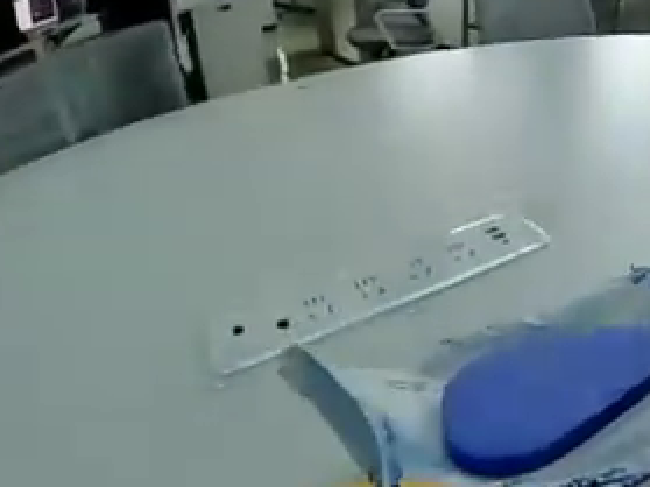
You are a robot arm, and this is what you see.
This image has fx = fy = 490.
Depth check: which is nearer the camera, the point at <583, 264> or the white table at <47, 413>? The white table at <47, 413>.
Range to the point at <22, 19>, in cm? 239.6 centimetres.
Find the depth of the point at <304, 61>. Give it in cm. 396.4 centimetres.
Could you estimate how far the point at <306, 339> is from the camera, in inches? 13.0 inches.
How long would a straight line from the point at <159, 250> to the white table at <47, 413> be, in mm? 190 millimetres.
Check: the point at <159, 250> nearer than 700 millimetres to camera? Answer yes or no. Yes.
